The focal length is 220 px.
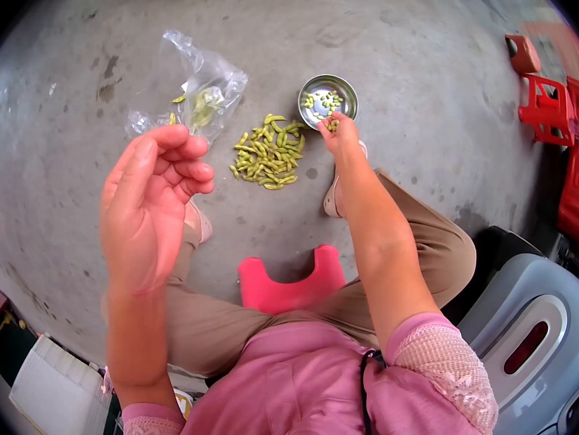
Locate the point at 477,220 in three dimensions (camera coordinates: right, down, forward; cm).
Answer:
(90.7, 0.1, 79.6)

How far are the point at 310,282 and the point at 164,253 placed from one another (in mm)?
450

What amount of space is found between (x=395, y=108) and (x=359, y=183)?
40.7 centimetres

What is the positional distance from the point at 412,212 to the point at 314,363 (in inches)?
11.10

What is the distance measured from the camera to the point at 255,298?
0.548m

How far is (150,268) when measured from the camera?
0.126 metres

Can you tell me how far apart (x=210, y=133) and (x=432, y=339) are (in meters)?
0.561

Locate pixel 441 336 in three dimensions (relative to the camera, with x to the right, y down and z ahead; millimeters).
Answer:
(146, 112, 154)

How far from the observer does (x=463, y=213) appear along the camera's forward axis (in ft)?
2.484

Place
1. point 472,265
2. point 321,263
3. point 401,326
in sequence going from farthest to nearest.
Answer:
point 321,263, point 472,265, point 401,326

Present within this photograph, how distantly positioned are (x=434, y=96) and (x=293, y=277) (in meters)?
0.805

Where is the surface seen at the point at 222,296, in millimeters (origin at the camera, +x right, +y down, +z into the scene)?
(-242, 283, 747)

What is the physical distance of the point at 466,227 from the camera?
807 millimetres

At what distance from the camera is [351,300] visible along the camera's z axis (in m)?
0.360

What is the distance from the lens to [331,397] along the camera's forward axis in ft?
0.517

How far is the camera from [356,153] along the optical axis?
0.362 m

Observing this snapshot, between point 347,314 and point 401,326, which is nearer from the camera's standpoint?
point 401,326

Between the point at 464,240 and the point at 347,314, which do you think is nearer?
the point at 464,240

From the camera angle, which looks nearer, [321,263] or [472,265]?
[472,265]

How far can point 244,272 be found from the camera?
25.35 inches

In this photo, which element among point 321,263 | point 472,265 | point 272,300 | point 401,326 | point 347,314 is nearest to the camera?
point 401,326

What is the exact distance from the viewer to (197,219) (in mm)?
539

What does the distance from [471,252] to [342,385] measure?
0.258 m
